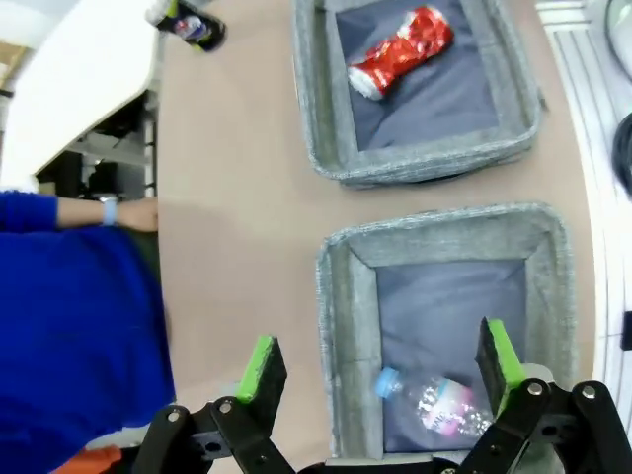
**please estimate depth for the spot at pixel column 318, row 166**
About 12.9in from the camera.

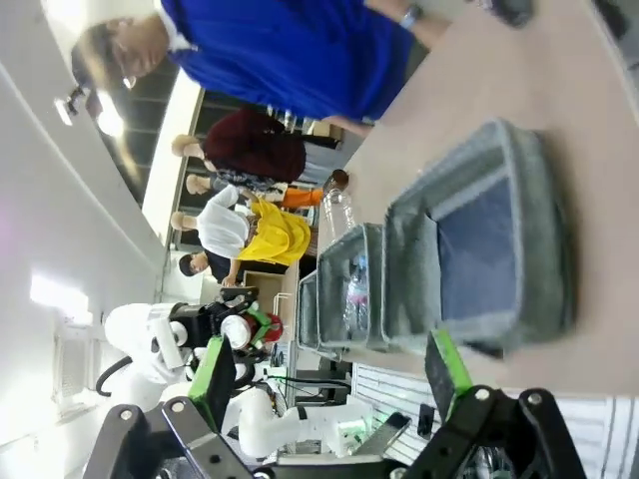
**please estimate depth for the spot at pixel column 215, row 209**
About 107.0in from the camera.

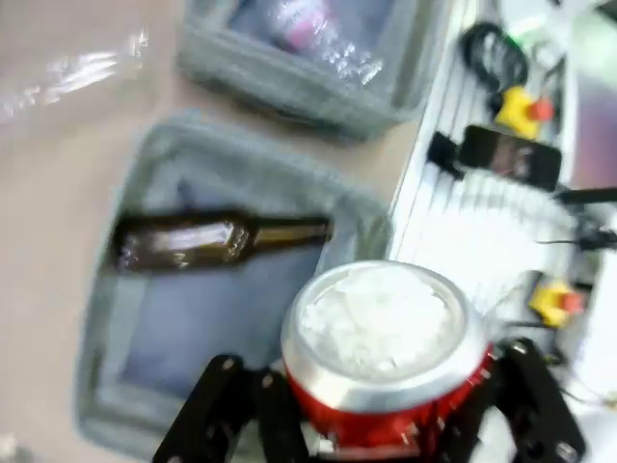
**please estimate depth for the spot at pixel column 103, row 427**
About 9.2in from the camera.

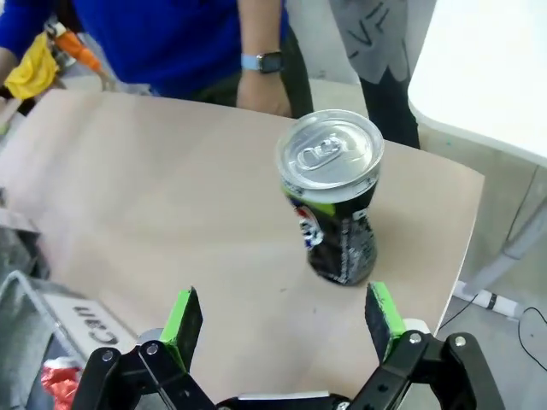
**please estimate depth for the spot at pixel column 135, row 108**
About 19.2in from the camera.

